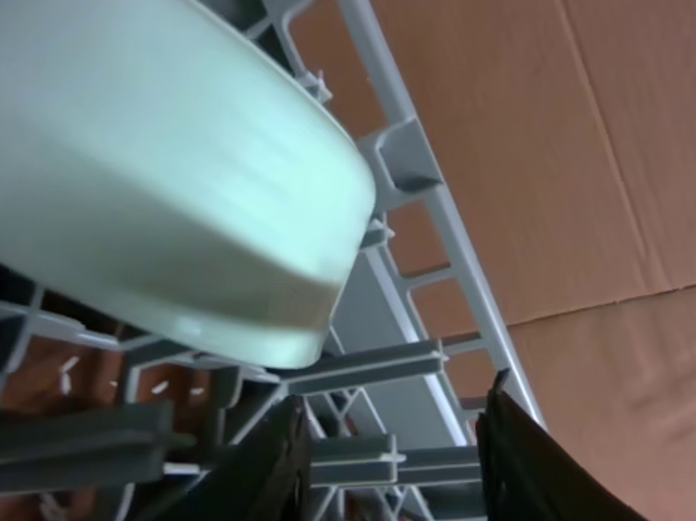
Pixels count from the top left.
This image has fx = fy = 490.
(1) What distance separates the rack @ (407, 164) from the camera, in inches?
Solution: 8.4 inches.
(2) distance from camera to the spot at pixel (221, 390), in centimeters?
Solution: 20.0 centimeters.
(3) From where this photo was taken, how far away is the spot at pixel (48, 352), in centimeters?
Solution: 16.3 centimeters.
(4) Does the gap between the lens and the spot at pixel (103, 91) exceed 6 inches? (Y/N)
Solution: N.
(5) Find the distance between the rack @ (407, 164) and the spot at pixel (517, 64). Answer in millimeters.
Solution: 110 millimeters.
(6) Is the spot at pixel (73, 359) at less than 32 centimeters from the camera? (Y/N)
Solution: Y.
